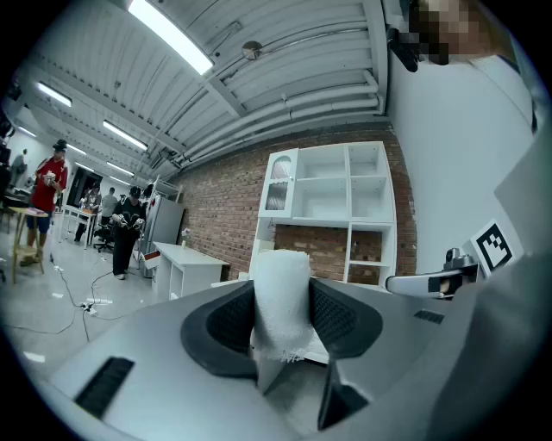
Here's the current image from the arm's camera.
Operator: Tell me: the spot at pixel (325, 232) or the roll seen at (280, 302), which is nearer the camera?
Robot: That's the roll seen at (280, 302).
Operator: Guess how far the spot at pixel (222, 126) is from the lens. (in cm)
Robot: Depth: 190 centimetres.
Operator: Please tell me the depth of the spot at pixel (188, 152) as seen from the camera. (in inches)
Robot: I'd estimate 83 inches.
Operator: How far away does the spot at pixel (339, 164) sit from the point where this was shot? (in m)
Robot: I'd say 1.12 metres.
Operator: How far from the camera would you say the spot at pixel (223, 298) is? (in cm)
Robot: Looks like 6 centimetres.
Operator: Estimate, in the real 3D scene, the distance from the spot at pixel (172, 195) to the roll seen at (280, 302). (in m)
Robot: It's about 3.46 metres.
